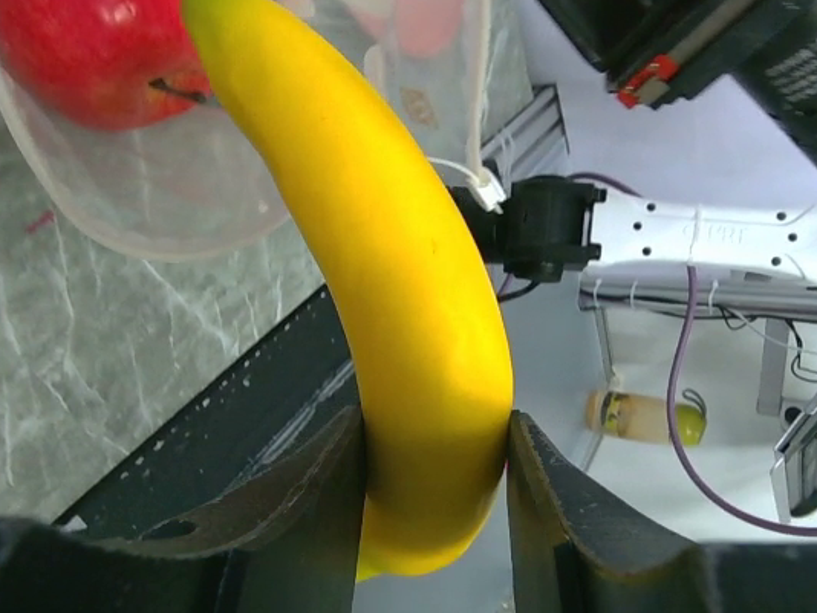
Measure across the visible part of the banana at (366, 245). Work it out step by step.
Actual size ≈ 13.1 cm
Edges: (296, 17), (462, 552)
Size in the image = √((462 − 296)² + (552 − 17)²) = 560 px
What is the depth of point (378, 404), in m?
0.132
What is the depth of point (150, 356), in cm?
35.0
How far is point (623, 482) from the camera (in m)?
1.075
